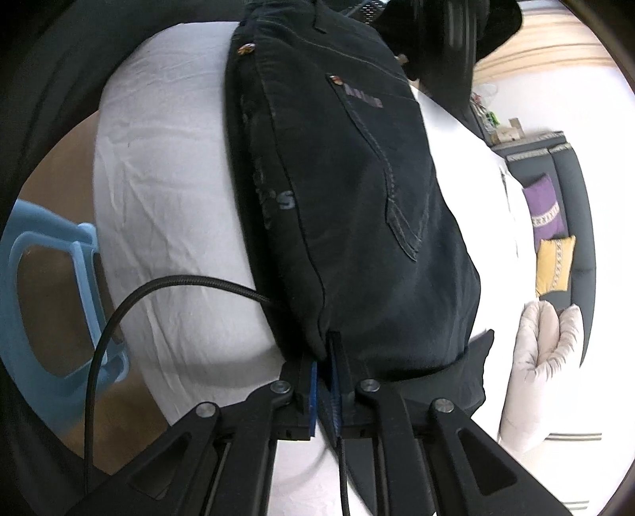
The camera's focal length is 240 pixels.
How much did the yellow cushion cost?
I can't tell what the yellow cushion cost from a photo.
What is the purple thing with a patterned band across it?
It's a cushion.
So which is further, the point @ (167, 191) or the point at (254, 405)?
The point @ (167, 191).
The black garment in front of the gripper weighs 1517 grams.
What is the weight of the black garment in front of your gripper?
1517 grams
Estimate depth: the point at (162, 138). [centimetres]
10.5 centimeters.
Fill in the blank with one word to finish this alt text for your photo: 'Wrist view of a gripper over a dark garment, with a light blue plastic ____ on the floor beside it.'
Stool
